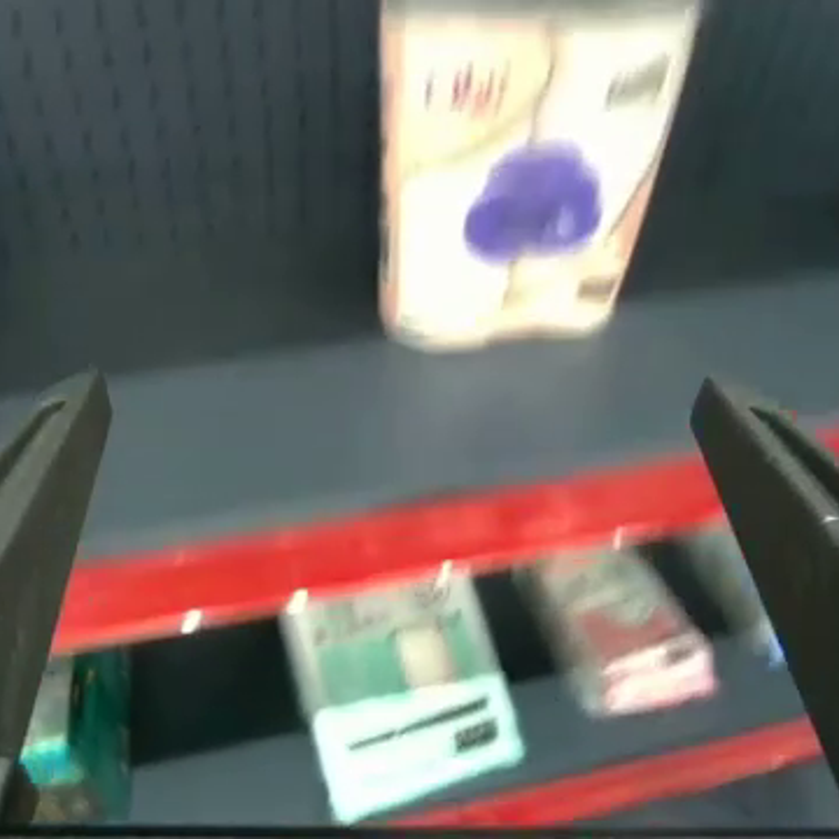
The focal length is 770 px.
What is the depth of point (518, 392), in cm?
44.5
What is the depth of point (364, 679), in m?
0.671
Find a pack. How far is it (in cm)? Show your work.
Location: (530, 173)
Endpoints: (386, 173), (654, 175)
Span in the image = √((654 − 386)² + (175 − 173)²) = 268 px
Real span ≈ 14.9 cm
Depth = focal length × real span / span in the image = 770 × 14.9 / 268 = 42.8 cm
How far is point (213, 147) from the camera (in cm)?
55.1
